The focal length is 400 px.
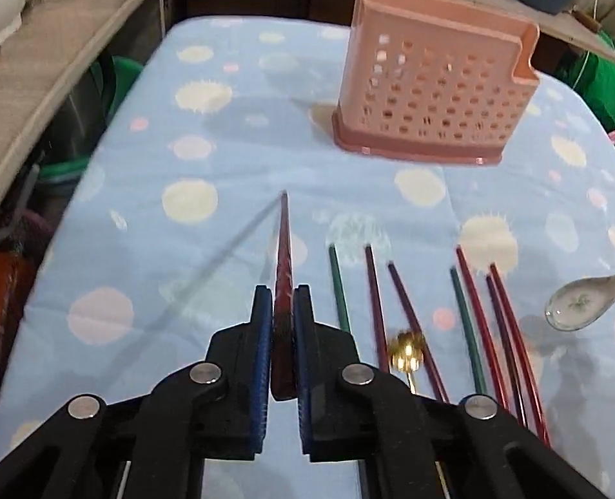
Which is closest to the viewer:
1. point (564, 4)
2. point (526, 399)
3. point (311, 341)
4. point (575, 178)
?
point (311, 341)

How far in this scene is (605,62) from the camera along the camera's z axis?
0.810 meters

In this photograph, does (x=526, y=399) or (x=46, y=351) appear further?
(x=526, y=399)

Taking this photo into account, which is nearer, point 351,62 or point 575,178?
point 351,62

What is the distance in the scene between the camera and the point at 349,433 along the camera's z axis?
0.221 ft

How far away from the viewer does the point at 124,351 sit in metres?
0.237

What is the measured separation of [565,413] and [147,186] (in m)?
0.391

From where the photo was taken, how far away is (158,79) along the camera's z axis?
1.292 ft

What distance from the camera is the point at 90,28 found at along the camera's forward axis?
331mm

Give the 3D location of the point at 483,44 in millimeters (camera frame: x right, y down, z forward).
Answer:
(145, -158, 264)

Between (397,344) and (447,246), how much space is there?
0.349ft

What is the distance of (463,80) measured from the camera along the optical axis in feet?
0.972

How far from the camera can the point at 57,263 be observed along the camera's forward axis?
260 millimetres

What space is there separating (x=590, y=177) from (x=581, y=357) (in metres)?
0.254

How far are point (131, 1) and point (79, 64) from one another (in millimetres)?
147

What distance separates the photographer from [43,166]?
0.484 metres

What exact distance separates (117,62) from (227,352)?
76.8 centimetres

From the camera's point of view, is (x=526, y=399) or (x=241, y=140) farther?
(x=241, y=140)

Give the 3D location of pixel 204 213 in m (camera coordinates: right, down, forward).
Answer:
(-0.081, -0.028, 0.304)

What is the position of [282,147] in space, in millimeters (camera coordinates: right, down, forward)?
(-23, -93, 356)

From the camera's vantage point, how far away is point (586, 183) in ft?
1.296

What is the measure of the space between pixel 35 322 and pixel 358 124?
31.4 centimetres

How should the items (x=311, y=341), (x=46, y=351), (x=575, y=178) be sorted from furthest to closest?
(x=575, y=178) > (x=46, y=351) > (x=311, y=341)
